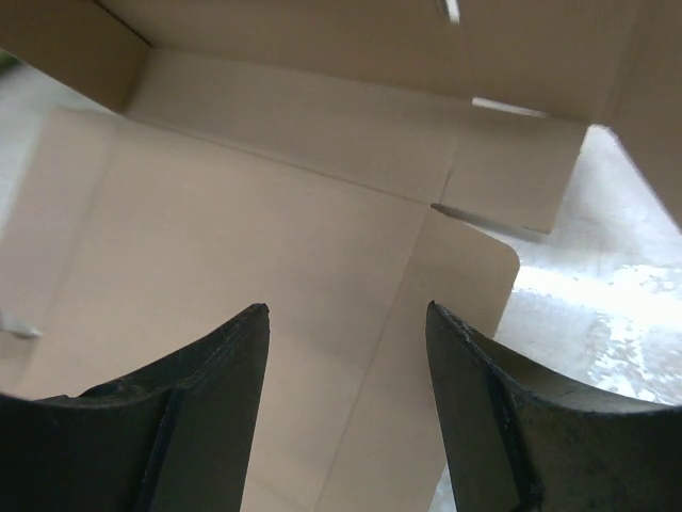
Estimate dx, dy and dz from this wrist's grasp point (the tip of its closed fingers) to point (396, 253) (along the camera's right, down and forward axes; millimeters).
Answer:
(29, -23, 98)

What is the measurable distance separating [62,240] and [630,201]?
0.39m

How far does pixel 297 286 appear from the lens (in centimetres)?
26.3

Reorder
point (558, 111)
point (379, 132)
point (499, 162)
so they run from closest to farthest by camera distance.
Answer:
point (558, 111) < point (499, 162) < point (379, 132)

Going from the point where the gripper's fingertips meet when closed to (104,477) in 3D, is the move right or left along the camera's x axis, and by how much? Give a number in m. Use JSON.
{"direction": "left", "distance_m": 0.031}

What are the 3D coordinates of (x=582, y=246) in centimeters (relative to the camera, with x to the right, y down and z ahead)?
(12.4, -0.8, 22.1)

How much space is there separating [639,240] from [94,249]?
1.171 feet

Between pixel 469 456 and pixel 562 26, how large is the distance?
0.15m

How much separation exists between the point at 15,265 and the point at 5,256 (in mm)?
14

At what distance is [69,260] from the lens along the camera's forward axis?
12.57 inches

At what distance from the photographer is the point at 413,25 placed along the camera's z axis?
0.19 meters

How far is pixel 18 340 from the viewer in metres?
0.33

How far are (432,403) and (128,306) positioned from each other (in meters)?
0.22

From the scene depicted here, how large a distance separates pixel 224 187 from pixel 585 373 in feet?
0.81

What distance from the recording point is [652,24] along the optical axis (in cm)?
13.9

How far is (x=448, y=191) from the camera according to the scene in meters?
0.24

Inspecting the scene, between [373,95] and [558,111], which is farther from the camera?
[373,95]

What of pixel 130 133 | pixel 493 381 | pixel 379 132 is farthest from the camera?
pixel 130 133

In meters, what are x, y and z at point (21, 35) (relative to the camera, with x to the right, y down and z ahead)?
(-0.192, -0.133, 0.243)

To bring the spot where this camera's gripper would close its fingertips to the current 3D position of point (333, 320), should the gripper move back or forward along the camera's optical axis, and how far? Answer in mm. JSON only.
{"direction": "forward", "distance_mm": 105}

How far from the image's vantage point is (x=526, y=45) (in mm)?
174

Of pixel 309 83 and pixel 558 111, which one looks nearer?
pixel 558 111

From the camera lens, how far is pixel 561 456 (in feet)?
0.18

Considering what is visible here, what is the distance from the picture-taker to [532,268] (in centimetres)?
22.7

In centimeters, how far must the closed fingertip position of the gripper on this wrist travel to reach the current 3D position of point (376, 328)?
10.0

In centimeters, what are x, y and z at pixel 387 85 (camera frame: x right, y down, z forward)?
(2.3, -10.7, 25.4)

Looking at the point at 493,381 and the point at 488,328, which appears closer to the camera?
the point at 493,381
